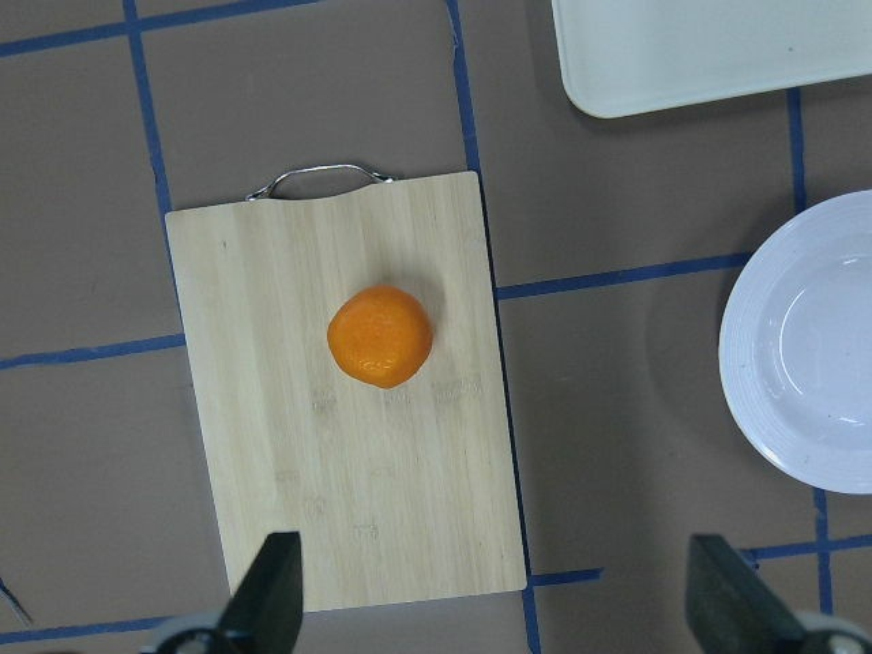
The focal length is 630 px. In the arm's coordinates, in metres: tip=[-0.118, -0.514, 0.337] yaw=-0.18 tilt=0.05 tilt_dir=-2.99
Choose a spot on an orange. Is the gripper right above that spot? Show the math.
Orange: pixel (379, 334)
Spot straight below the gripper: (476, 350)
Offset right in the image ≈ -0.067 m
Offset up in the image ≈ 0.021 m
Image right, in the arm's axes = (cos(yaw), sin(yaw)) = (cos(-0.18), sin(-0.18)) = (0.984, -0.179)
Image up, in the arm's axes = (-sin(yaw), cos(yaw)) = (0.179, 0.984)
Move = offset right · image right + offset up · image up = -0.067 · (0.984, -0.179) + 0.021 · (0.179, 0.984) = (-0.062, 0.033) m
Target = tip + move = (-0.118, -0.514) + (-0.062, 0.033) = (-0.180, -0.481) m
Distance to move = √((-0.062)² + 0.033²) = 0.070 m
Lined up (within 0.02 m)? 0.070 ≥ 0.02, so no
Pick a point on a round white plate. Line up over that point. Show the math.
Round white plate: pixel (795, 353)
Spot straight below the gripper: (476, 350)
Offset right in the image ≈ 0.246 m
Offset up in the image ≈ -0.004 m
Image right, in the arm's axes = (cos(yaw), sin(yaw)) = (cos(-0.18), sin(-0.18)) = (0.984, -0.179)
Image up, in the arm's axes = (-sin(yaw), cos(yaw)) = (0.179, 0.984)
Move = offset right · image right + offset up · image up = 0.246 · (0.984, -0.179) + (-0.004) · (0.179, 0.984) = (0.241, -0.048) m
Target = tip + move = (-0.118, -0.514) + (0.241, -0.048) = (0.123, -0.562) m
Distance to move = √(0.241² + (-0.048)²) = 0.246 m
Already lined up (within 0.02 m)? 0.246 ≥ 0.02, so no
